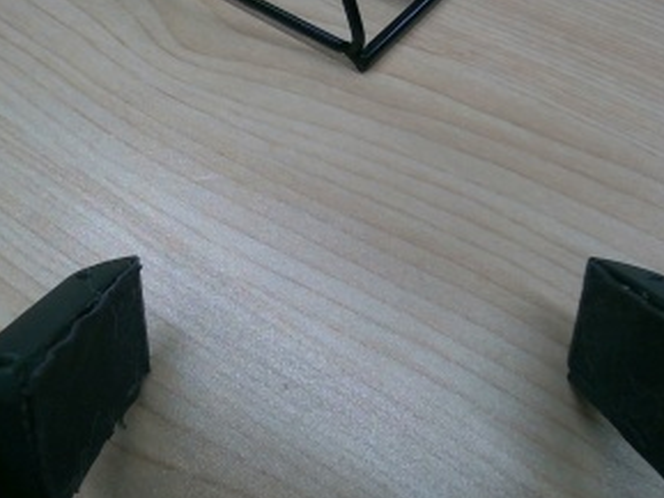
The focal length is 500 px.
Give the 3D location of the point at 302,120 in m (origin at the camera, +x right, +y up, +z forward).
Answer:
(-0.008, 0.033, 0.128)

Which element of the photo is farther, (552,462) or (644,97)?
(644,97)

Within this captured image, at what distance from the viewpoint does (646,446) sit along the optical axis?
0.231ft

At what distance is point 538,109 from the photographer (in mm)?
131

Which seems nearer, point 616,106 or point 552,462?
point 552,462

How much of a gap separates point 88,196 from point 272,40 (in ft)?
0.22

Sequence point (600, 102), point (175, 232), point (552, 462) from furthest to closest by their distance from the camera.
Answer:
1. point (600, 102)
2. point (175, 232)
3. point (552, 462)

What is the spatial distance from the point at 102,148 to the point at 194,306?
5.2 cm

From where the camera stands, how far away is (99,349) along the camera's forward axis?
0.07m

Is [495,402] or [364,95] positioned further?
[364,95]

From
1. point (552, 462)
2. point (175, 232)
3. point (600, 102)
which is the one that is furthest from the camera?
point (600, 102)

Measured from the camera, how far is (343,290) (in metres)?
0.11

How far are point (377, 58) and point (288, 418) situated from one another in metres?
0.10

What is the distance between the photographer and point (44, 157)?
0.402ft

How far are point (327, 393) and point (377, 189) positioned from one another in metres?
0.05

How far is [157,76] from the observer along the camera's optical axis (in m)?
0.14

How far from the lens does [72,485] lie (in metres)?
0.06

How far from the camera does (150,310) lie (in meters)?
0.10

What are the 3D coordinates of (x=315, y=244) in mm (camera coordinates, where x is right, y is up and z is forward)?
(-4, 1, 111)

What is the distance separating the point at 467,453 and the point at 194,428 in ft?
0.17

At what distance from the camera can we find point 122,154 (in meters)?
0.12

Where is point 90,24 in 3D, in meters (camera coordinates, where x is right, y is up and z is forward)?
(-0.072, 0.067, 0.146)

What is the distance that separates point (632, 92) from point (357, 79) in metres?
0.07
